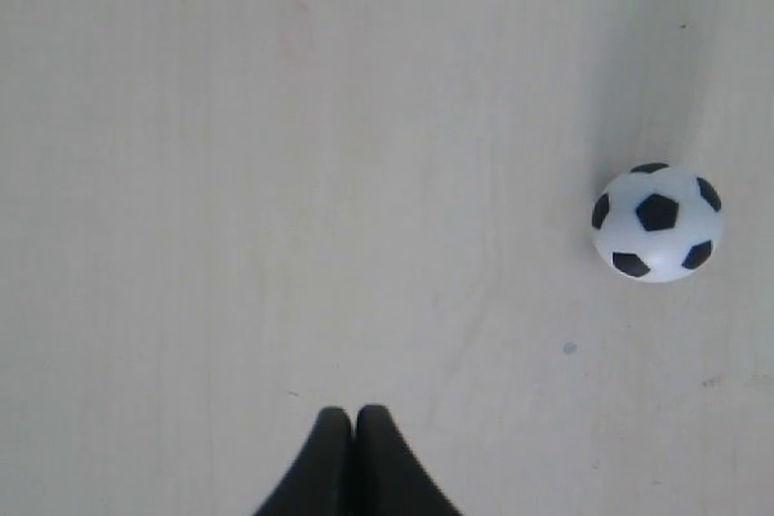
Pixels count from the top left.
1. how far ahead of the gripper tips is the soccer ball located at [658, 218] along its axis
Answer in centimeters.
7.0 cm forward.
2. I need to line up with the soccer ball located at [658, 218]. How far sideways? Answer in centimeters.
8.4 cm right, approximately.
